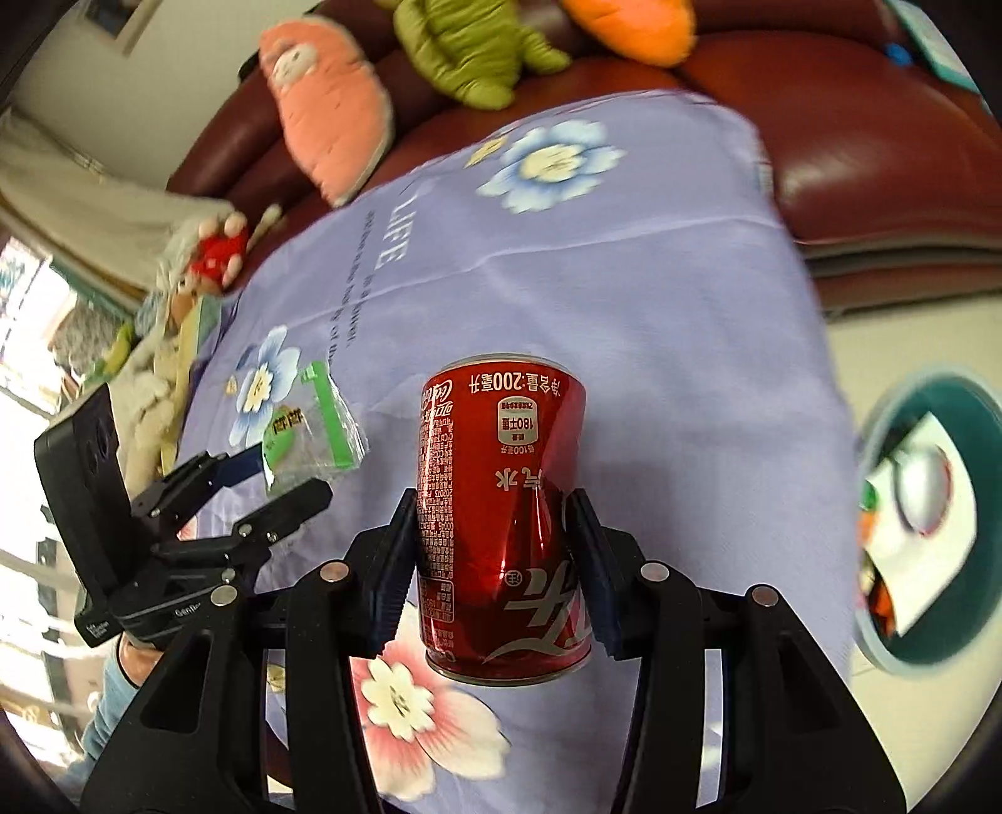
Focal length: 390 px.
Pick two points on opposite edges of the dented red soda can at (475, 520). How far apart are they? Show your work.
True span ≈ 3.9 cm
Edge pixels: (418, 522), (561, 519)
Span in the image = √((561 - 418)² + (522 - 519)²) = 143 px
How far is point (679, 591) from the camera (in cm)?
6.6
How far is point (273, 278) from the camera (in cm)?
53.1
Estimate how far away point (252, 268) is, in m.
0.83
